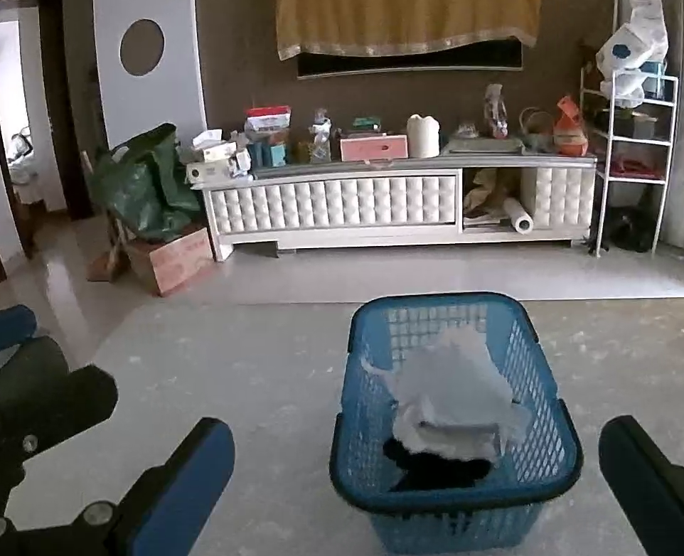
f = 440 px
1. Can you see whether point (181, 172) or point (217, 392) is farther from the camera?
Point (181, 172).
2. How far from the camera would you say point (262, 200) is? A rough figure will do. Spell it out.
One hundred seventy-six centimetres.
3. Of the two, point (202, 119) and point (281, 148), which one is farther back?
Point (202, 119).
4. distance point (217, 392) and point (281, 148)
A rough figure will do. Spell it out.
One hundred thirty-four centimetres.
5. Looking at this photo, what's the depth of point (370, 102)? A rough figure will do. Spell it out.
One hundred seventy-nine centimetres.
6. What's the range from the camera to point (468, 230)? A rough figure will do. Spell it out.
One hundred sixty-nine centimetres.
